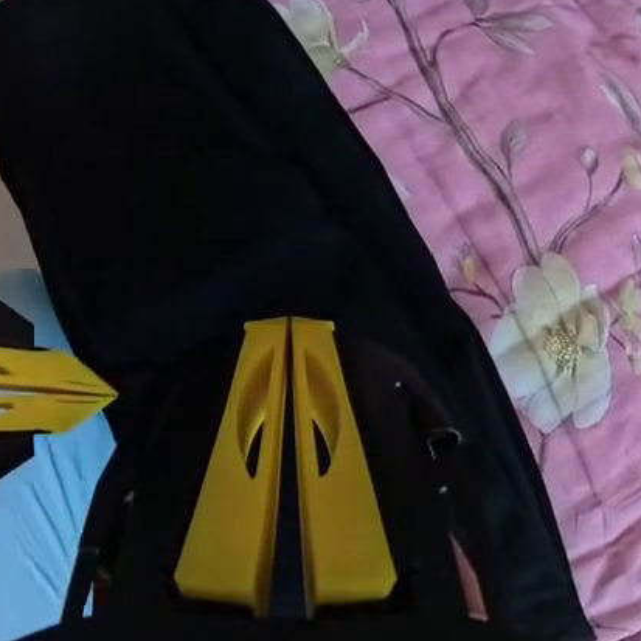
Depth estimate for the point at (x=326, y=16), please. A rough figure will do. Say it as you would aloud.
Twenty-six centimetres
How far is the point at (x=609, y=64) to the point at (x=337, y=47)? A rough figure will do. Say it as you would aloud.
Twenty-two centimetres
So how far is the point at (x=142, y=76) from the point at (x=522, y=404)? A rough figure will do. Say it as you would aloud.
Thirty-two centimetres
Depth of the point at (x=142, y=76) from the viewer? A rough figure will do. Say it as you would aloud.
Twenty-four centimetres
